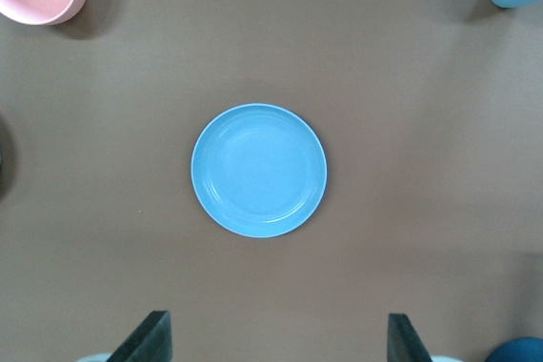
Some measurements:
in gripper frame, up/down to the blue plate at (259, 170)? Answer: 41 mm up.
Is the blue plate at (259, 170) left or right of the robot hand? Answer: Left.
Depth of the blue plate at (259, 170) from the viewer? Answer: 559 mm.
